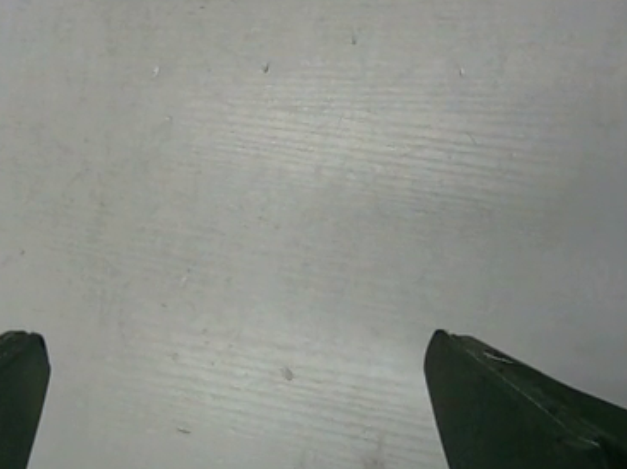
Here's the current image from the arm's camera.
- Which one is deeper in the image, pixel (390, 389) or pixel (573, 425)?
A. pixel (390, 389)
B. pixel (573, 425)
- A
- Let me check the distance from pixel (327, 294) to pixel (573, 425).
A. 5.0 inches
B. 7.6 inches
- B
- Pixel (617, 434) vs pixel (306, 452), which is nearer the lens?
A. pixel (306, 452)
B. pixel (617, 434)
- B
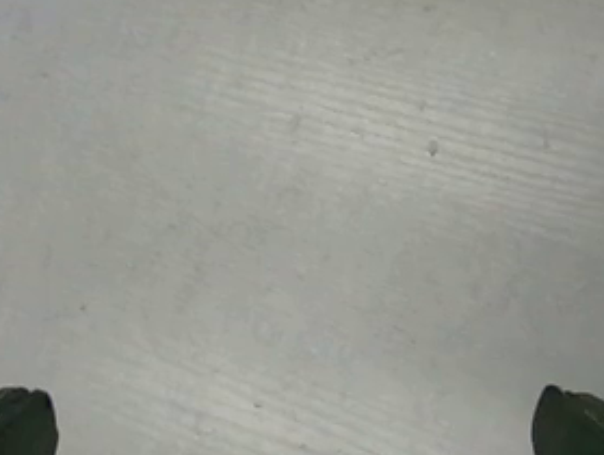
- Let me check the distance from pixel (5, 222) to pixel (362, 265).
A. 1.3 inches
B. 6.1 inches
C. 2.9 inches
D. 13.0 inches
- B
- Pixel (5, 222) vs pixel (425, 362), which is nearer the lens?
A. pixel (425, 362)
B. pixel (5, 222)
- A
